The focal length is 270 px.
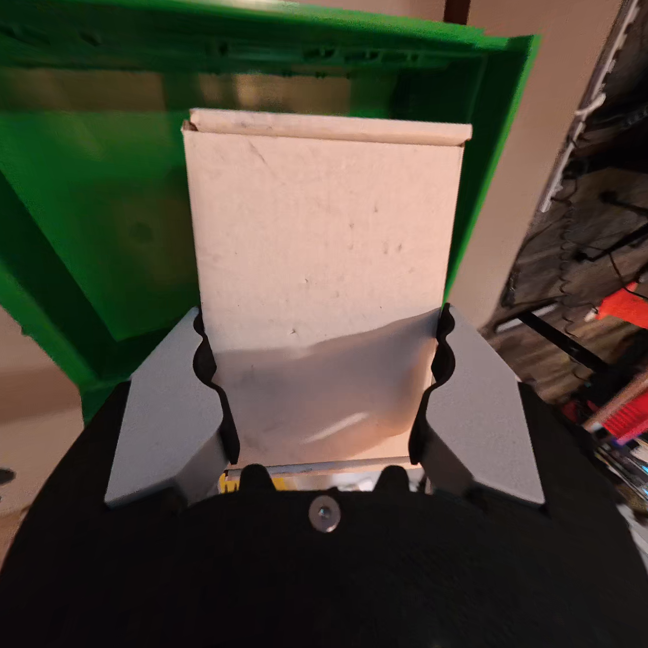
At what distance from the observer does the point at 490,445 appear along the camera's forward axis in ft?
0.214

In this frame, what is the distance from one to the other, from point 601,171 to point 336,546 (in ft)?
6.650

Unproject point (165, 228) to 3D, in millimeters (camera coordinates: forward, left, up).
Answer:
(210, 122, 74)

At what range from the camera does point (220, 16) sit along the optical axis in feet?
0.300

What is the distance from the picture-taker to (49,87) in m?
0.149

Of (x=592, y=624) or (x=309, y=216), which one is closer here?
(x=592, y=624)

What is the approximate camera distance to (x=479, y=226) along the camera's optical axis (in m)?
0.329

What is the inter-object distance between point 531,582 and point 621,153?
2003 millimetres

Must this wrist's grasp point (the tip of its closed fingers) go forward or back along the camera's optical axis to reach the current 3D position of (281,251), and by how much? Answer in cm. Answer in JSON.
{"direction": "back", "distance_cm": 4.6}

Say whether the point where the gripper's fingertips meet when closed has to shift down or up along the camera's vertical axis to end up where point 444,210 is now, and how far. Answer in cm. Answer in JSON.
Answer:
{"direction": "up", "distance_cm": 3.2}

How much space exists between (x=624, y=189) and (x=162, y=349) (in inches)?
91.36

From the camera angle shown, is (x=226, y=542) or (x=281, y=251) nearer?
(x=226, y=542)

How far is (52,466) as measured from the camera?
12.61 inches

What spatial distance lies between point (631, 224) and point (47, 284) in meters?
2.715

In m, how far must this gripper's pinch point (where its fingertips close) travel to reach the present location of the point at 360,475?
0.592

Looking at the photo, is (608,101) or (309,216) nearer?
(309,216)

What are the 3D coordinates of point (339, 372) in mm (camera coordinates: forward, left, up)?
(129, -7, -23)

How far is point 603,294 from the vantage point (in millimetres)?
2303

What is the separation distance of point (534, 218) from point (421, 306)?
5.579 ft

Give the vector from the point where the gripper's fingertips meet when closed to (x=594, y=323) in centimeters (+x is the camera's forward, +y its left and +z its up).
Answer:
(249.7, -263.3, -1.3)

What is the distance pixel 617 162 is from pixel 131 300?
195.5 cm

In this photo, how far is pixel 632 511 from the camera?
10.920 ft

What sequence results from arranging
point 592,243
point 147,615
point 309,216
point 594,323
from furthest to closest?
1. point 594,323
2. point 592,243
3. point 309,216
4. point 147,615

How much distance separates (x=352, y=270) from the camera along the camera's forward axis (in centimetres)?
11.2

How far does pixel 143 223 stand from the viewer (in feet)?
0.665

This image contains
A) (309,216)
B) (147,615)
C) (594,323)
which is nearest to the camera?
(147,615)

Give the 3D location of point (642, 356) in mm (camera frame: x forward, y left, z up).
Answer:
(1238, -1451, -148)
